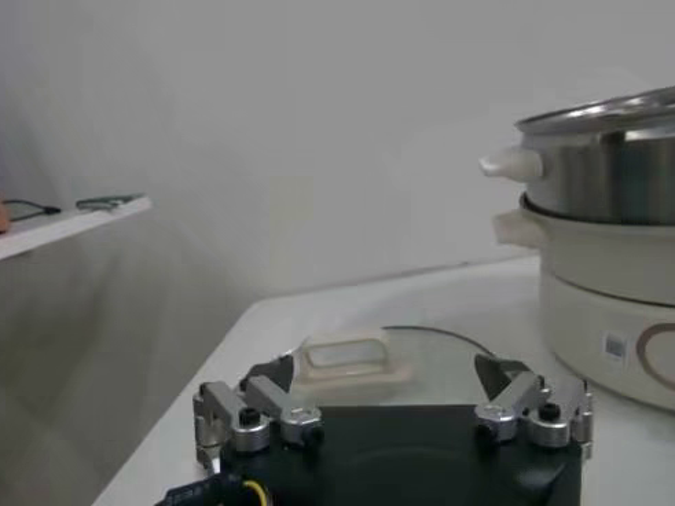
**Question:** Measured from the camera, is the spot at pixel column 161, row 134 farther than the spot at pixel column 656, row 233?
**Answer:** Yes

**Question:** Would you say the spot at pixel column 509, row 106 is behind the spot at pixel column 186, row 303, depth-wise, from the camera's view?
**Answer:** No

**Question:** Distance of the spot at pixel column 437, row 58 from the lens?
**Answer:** 0.643m

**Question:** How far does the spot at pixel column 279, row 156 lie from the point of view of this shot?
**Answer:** 0.714m

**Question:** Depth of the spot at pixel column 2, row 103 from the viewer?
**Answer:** 0.750m

